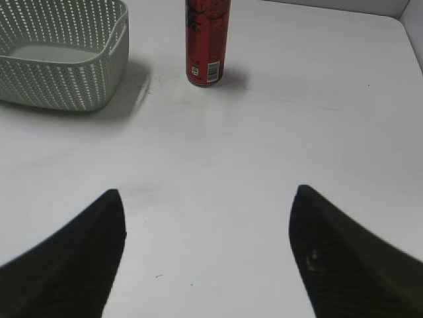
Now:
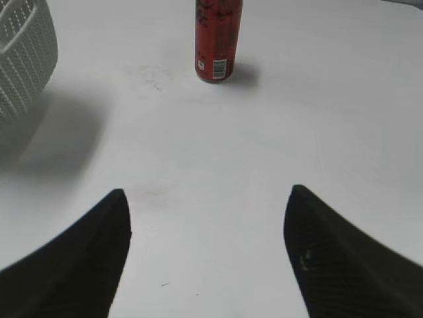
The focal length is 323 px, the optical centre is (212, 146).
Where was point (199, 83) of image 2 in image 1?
[192, 87]
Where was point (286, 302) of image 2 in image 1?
[282, 291]
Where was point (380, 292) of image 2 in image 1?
on the gripper
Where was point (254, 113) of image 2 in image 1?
[245, 114]
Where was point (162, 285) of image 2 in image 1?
[156, 278]
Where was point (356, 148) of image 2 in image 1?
[345, 144]
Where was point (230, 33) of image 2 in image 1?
[220, 37]
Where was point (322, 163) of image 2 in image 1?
[312, 159]
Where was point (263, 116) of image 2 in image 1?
[254, 116]
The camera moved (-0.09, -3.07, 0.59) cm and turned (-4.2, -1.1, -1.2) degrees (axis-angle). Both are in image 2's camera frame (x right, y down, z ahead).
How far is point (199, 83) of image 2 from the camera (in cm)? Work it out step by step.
Match in image 1: (192, 87)
Lens distortion: small
Corrected for the turn = (192, 87) rotated by (4.2, 1.1, 1.2) degrees = (199, 62)
Shift in y = 62 - 83 = -21 px
Pixels from centre = 62 - 146 = -84 px
Depth = (focal length · move down - pixels from centre · move ahead) / shift = (323 · (-3.07) - (-84) · 0.59) / (-21) = (-991.61 - (-49.56)) / (-21) = -942.05 / (-21) = 44.9 cm
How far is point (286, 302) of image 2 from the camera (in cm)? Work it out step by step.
Match in image 1: (282, 291)
Lens distortion: small
Corrected for the turn = (282, 291) rotated by (4.2, 1.1, 1.2) degrees = (284, 265)
Shift in y = 265 - 302 = -37 px
Pixels from centre = 265 - 146 = 119 px
Depth = (focal length · move down - pixels from centre · move ahead) / shift = (323 · (-3.07) - 119 · 0.59) / (-37) = (-991.61 - 70.21) / (-37) = -1061.82 / (-37) = 28.7 cm
